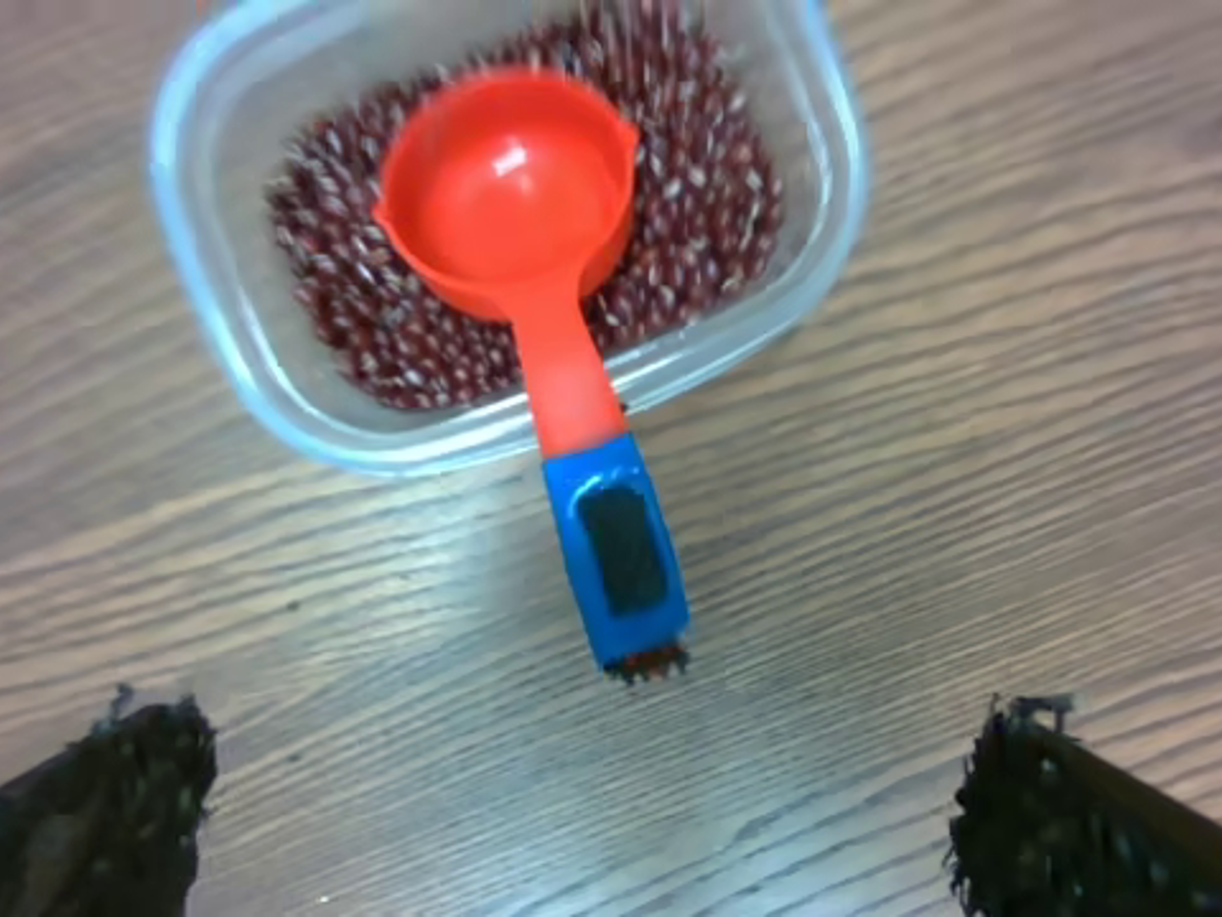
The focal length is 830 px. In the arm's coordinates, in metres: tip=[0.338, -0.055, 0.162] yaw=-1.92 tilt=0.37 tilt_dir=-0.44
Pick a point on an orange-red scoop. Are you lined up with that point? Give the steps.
Orange-red scoop: pixel (515, 177)
Where the gripper would land: (584, 597)
Error right in the image ≈ -0.018 m
Error up in the image ≈ 0.103 m
Image right, in the arm's axes = (cos(yaw), sin(yaw)) = (cos(-1.92), sin(-1.92)) = (-0.342, -0.940)
Image up, in the arm's axes = (-sin(yaw), cos(yaw)) = (0.940, -0.342)
Move = error right × image right + error up × image up = -0.018 × (-0.342, -0.940) + 0.103 × (0.940, -0.342) = (0.103, -0.018) m
Target = tip + move = (0.338, -0.055) + (0.103, -0.018) = (0.441, -0.073) m
Length of the move = √(0.103² + (-0.018)²) = 0.105 m
Lined up (within 0.02 m)? 0.105 ≥ 0.02, so no
